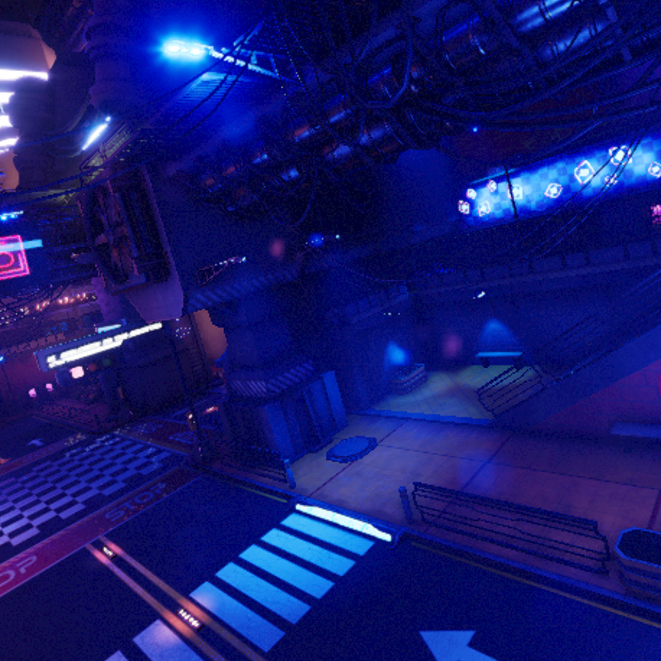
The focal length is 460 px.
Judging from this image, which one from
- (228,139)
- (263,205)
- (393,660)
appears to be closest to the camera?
(393,660)

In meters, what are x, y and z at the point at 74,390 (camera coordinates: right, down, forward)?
(-27.11, 6.04, 51.31)

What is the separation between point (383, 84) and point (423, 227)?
56.9ft

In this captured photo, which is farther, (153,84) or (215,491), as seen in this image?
(153,84)

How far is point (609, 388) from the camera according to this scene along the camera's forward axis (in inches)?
564

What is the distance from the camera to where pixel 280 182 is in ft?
49.0

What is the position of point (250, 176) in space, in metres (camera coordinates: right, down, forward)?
(-2.65, -5.19, 15.13)

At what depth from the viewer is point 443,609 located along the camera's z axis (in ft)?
35.6

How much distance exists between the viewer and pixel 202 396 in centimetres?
3636

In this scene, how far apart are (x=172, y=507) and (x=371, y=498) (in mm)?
8789

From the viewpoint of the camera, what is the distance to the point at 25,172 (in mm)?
32651

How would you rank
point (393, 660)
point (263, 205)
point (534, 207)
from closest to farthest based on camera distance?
point (393, 660)
point (263, 205)
point (534, 207)

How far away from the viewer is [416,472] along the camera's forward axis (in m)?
16.4

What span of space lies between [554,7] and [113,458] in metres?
29.0

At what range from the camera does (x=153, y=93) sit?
74.4ft

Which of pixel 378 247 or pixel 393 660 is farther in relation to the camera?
pixel 378 247

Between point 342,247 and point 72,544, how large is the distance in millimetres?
17195

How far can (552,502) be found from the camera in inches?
506

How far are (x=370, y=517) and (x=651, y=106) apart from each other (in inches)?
502

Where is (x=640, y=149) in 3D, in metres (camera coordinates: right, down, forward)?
(15.55, -9.14, 21.71)

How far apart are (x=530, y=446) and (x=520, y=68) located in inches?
472

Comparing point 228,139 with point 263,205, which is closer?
point 228,139

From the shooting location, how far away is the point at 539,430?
16.5 meters
